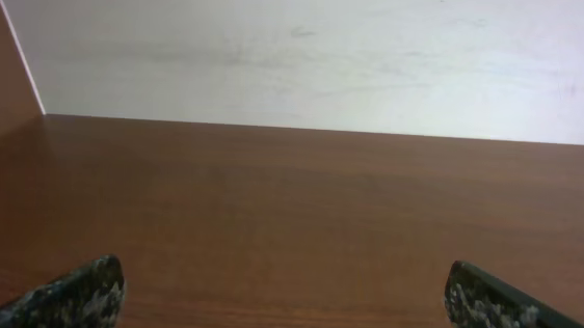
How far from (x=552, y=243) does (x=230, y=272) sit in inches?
13.91

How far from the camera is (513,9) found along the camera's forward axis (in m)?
0.508

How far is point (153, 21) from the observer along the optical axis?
0.567 metres

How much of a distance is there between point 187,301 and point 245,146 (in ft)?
1.016

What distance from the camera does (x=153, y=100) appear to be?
63.7cm

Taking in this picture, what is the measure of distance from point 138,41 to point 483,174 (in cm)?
60.9

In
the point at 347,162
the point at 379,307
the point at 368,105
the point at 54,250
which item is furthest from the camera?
the point at 368,105

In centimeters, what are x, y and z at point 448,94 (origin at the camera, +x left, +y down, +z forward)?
(-27.1, -12.0, 58.0)

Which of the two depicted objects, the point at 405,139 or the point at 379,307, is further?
the point at 405,139

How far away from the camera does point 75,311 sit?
0.074 m

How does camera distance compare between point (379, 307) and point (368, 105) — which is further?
point (368, 105)

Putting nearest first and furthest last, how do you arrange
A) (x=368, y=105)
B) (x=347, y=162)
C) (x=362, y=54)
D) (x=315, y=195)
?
(x=315, y=195) → (x=347, y=162) → (x=362, y=54) → (x=368, y=105)

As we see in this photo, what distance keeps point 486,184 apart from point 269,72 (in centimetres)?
38.6

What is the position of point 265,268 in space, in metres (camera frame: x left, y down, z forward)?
(0.026, 0.103, 0.334)

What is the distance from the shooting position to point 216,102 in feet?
2.059

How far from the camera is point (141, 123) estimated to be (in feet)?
2.130

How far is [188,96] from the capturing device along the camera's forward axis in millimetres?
627

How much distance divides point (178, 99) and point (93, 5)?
0.675ft

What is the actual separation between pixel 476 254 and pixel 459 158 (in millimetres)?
231

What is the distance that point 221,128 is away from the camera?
63.2cm

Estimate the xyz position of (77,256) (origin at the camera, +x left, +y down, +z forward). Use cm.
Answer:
(21.7, 9.4, 34.0)

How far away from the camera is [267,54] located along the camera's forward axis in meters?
0.577

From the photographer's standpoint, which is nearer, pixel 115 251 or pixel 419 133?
pixel 115 251
